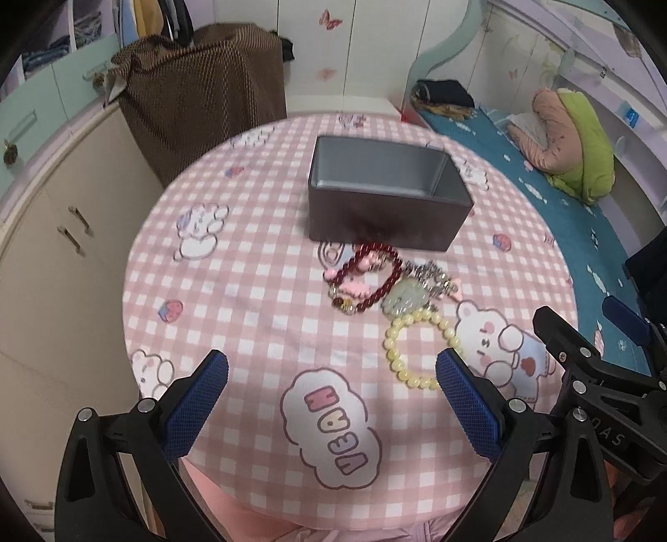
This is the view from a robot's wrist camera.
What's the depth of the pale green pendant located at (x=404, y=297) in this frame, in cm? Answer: 21.7 cm
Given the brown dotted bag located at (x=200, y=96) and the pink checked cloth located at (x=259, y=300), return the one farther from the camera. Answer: The brown dotted bag
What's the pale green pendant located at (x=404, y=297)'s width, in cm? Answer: 2.9 cm
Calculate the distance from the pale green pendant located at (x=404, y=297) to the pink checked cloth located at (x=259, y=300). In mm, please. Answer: 125 mm
